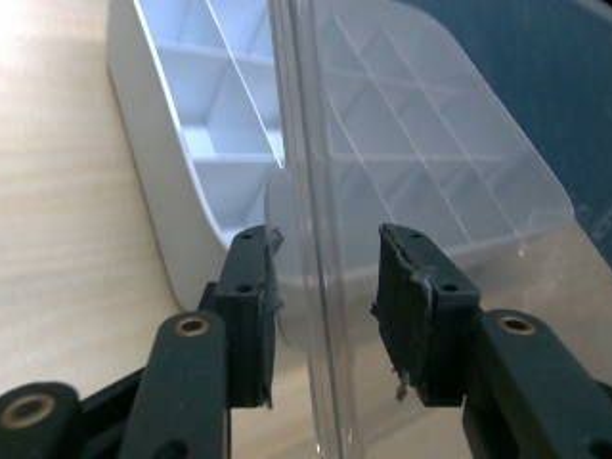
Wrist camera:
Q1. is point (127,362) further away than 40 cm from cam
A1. no

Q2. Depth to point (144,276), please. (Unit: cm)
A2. Around 21.3 cm.

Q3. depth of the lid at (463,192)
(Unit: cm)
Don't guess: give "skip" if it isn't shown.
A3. That's 21.1 cm.

